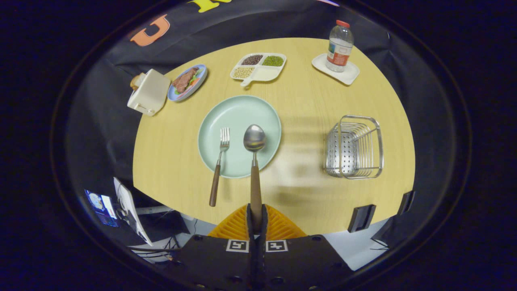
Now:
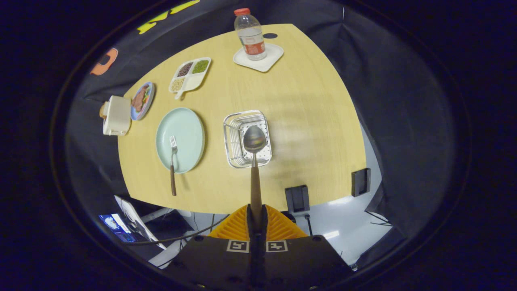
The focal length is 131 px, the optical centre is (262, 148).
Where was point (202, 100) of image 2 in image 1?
[276, 95]
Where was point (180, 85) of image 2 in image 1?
[247, 73]
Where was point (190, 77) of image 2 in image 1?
[261, 69]
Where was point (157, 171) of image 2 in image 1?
[186, 167]
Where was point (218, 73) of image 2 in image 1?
[294, 73]
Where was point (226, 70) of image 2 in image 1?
[304, 71]
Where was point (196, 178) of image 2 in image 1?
[245, 188]
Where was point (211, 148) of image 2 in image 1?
[284, 154]
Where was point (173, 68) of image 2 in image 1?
[236, 57]
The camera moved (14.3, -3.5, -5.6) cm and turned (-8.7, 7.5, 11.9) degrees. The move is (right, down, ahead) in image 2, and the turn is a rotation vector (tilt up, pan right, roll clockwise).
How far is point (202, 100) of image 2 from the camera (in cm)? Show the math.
In image 1: (276, 95)
Lens distortion: too large to triangulate
Estimated depth ≈ 33.4 cm
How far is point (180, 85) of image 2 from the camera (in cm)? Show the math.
In image 1: (247, 73)
Lens distortion: too large to triangulate
Estimated depth ≈ 33.5 cm
